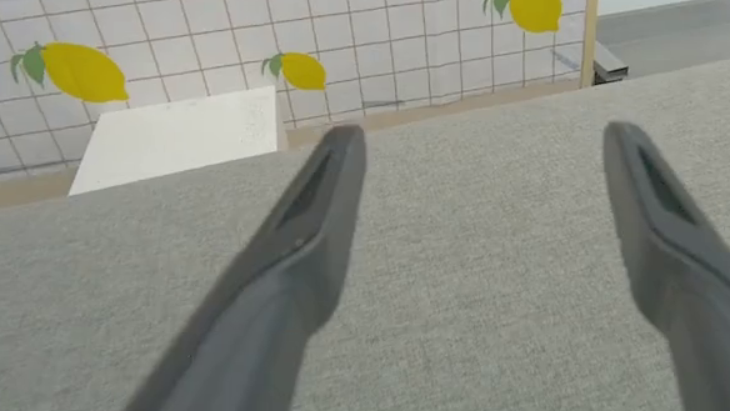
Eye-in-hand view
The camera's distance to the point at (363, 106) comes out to 886 millimeters.
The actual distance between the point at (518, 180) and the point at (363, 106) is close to 616 millimeters.
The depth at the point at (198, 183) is 334 millimeters.
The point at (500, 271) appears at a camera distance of 244 millimeters.
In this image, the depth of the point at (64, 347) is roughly 252 millimeters.
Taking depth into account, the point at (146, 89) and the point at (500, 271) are 688 millimeters apart.
